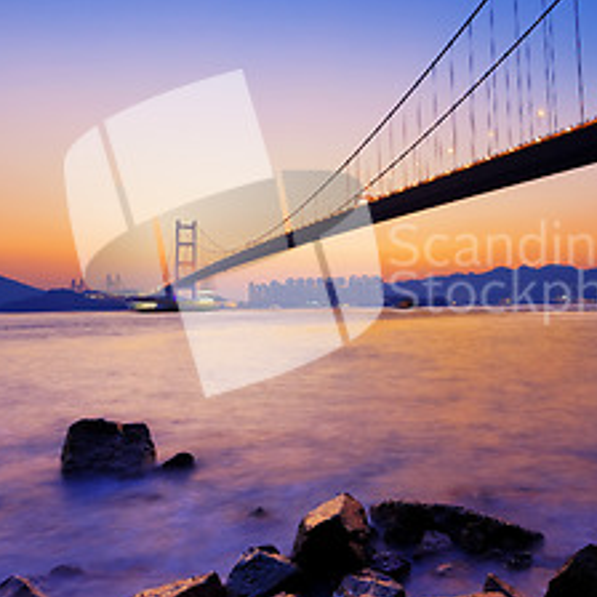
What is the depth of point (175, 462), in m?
5.953
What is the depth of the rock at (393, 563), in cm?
329.1
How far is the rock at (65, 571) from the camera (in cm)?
364.5
